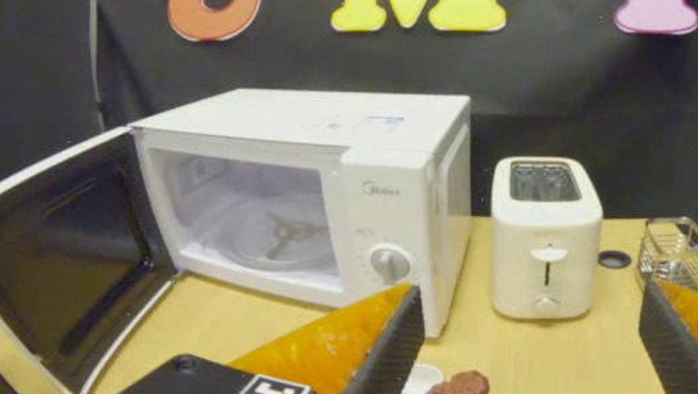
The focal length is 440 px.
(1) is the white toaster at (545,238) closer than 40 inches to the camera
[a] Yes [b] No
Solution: [a] Yes
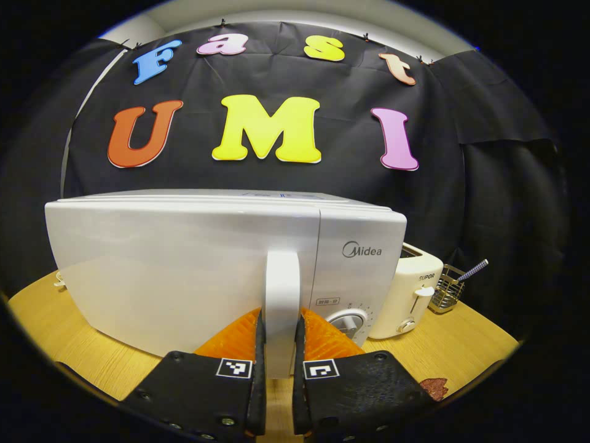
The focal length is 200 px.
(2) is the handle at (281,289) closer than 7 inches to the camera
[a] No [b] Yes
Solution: [b] Yes
